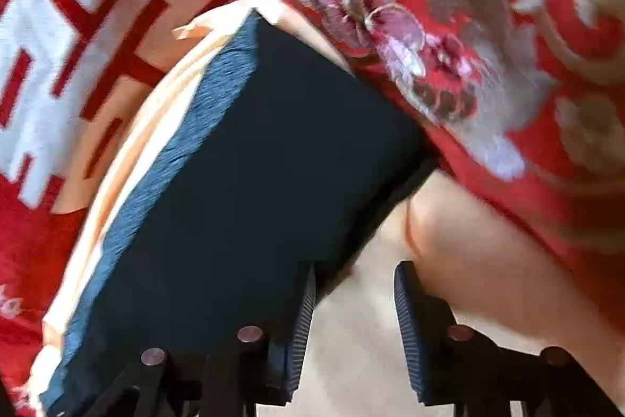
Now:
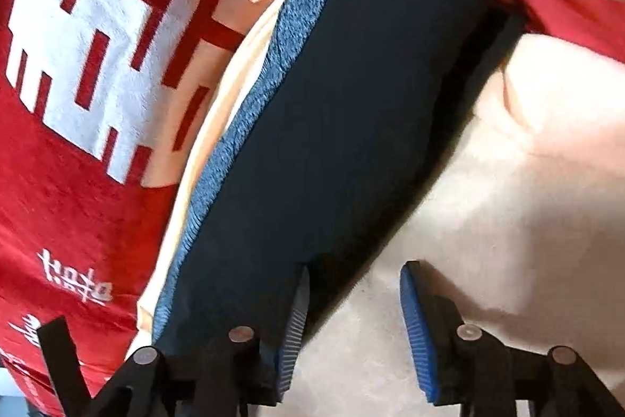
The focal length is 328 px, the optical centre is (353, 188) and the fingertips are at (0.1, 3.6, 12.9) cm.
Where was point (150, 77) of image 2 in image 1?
[69, 108]
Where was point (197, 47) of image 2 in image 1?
[118, 80]
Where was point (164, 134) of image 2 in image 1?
[77, 163]
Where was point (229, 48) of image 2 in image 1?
[149, 84]
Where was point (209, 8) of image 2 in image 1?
[134, 42]
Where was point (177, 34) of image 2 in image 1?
[99, 67]
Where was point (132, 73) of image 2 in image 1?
[52, 100]
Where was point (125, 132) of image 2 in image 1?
[41, 158]
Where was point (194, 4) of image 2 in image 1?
[120, 36]
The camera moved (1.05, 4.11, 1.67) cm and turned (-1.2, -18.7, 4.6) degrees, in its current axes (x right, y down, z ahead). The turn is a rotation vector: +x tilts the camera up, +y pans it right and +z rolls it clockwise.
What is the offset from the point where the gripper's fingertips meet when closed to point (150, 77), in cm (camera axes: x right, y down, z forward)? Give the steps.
Same point in image 1: (69, 108)
Lens distortion: too large to triangulate
Estimated depth ≈ 23.1 cm
Right of the camera ≈ -17.5 cm
Down from the camera ≈ -9.5 cm
Offset = (right, down, depth) - fingertips = (-17.5, -9.5, 23.1) - (0.1, 3.6, 12.9) = (-17.6, -13.1, 10.2) cm
If I closed now, would that point be between the fingertips? no
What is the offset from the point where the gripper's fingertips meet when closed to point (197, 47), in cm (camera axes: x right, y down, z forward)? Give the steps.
Same point in image 1: (118, 80)
Lens distortion: too large to triangulate
Estimated depth ≈ 24.0 cm
Right of the camera ≈ -13.4 cm
Down from the camera ≈ -12.1 cm
Offset = (right, down, depth) - fingertips = (-13.4, -12.1, 24.0) - (0.1, 3.6, 12.9) = (-13.5, -15.7, 11.1) cm
If I closed now, would that point be between the fingertips? no
